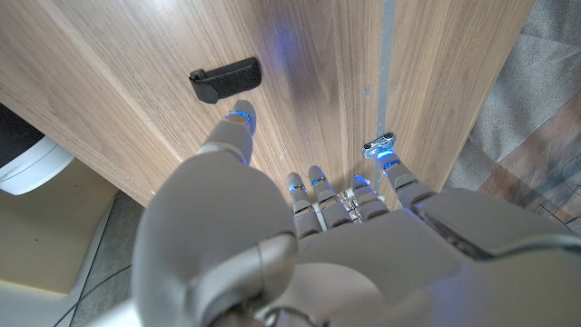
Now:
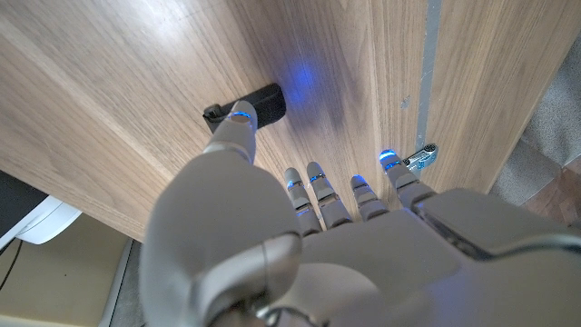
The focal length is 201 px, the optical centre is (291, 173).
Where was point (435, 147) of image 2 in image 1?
[393, 135]
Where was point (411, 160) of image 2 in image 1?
[372, 144]
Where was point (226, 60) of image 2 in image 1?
[212, 31]
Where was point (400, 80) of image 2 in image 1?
[362, 70]
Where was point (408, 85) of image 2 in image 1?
[369, 76]
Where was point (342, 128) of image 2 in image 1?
[312, 107]
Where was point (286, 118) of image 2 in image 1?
[261, 88]
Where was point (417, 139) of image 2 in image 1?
[377, 126]
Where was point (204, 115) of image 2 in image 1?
[190, 78]
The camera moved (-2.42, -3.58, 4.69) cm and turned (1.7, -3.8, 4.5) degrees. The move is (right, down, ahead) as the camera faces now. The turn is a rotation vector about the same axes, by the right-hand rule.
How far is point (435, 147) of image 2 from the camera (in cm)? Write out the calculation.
Same point in image 1: (393, 135)
Lens distortion: small
Corrected for the turn = (393, 135) rotated by (-1.7, 3.8, -4.5) degrees = (406, 131)
Shift in x = 406 - 435 = -29 px
Pixels from centre = 406 - 291 = 115 px
Depth = (focal length · move right - pixels from centre · move ahead) / shift = (201 · (-2.42) - 115 · 4.69) / (-29) = (-486.42 - 539.35) / (-29) = -1025.77 / (-29) = 35.4 cm
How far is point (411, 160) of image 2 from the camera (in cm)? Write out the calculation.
Same point in image 1: (372, 144)
Lens distortion: small
Corrected for the turn = (372, 144) rotated by (-1.7, 3.8, -4.5) degrees = (385, 142)
Shift in x = 385 - 411 = -26 px
Pixels from centre = 385 - 291 = 94 px
Depth = (focal length · move right - pixels from centre · move ahead) / shift = (201 · (-2.42) - 94 · 4.69) / (-26) = (-486.42 - 440.86) / (-26) = -927.28 / (-26) = 35.7 cm
